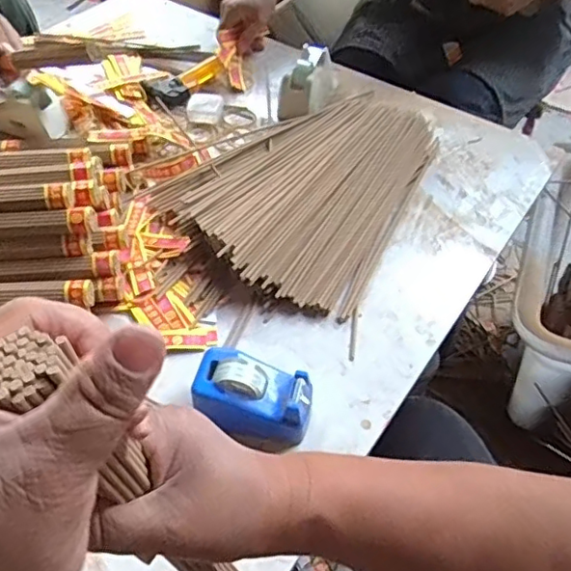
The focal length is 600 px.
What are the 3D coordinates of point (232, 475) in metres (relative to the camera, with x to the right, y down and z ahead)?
(-0.023, 0.082, 0.258)

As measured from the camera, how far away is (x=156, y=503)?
0.243 meters

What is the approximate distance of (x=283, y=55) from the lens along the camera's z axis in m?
0.899

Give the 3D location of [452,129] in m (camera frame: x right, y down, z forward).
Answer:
(0.224, -0.208, 0.795)

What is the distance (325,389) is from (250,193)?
242mm

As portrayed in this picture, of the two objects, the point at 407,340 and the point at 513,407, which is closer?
the point at 407,340

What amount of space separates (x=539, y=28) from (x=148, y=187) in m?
0.643

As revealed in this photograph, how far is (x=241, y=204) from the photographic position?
2.130 ft

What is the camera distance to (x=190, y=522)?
0.244 metres

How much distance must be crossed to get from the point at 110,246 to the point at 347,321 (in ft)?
0.831

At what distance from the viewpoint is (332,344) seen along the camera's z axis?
578 mm

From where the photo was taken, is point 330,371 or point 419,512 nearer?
point 419,512

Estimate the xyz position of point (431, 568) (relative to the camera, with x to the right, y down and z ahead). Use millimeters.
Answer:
(70, 136, 287)

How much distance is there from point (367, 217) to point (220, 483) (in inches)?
18.35

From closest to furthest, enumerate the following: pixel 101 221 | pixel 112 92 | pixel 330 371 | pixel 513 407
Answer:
1. pixel 330 371
2. pixel 101 221
3. pixel 112 92
4. pixel 513 407

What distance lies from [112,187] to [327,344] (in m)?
0.290

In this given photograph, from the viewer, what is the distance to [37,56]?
0.757 meters

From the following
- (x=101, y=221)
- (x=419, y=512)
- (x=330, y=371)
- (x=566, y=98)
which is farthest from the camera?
(x=566, y=98)

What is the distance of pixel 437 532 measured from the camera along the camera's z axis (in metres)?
0.284

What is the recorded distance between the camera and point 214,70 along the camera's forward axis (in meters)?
0.859

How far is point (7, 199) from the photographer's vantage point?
56.4cm

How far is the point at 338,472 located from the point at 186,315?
0.329 m

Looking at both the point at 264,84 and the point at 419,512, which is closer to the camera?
the point at 419,512
